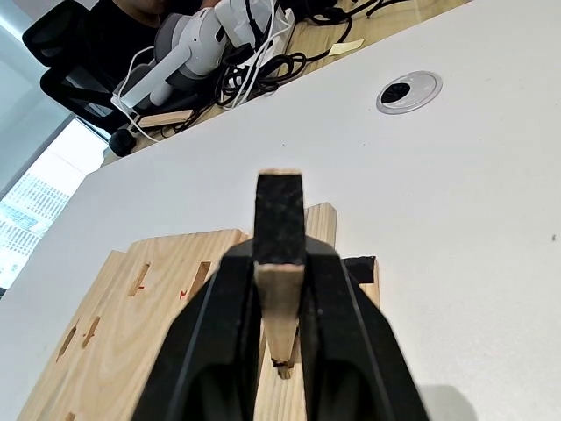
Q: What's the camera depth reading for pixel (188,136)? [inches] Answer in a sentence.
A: Seen from the camera, pixel (188,136) lies at a depth of 19 in.
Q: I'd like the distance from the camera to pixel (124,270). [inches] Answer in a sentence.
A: The camera sees pixel (124,270) at a depth of 12 in.
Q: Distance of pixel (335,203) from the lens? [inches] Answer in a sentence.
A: Pixel (335,203) lies at roughly 9 in from the camera.
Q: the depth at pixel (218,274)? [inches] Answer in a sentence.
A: Measured from the camera, pixel (218,274) is 3 in away.
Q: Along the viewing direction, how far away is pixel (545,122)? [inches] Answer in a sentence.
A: The depth of pixel (545,122) is 7 in.
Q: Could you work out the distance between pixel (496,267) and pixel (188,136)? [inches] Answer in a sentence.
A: The distance of pixel (496,267) from pixel (188,136) is about 19 in.
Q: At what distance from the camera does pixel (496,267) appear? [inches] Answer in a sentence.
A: The distance between the lens and pixel (496,267) is 6 in.
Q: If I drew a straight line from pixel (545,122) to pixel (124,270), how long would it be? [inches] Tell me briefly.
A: Straight-line distance, pixel (545,122) to pixel (124,270): 15 in.
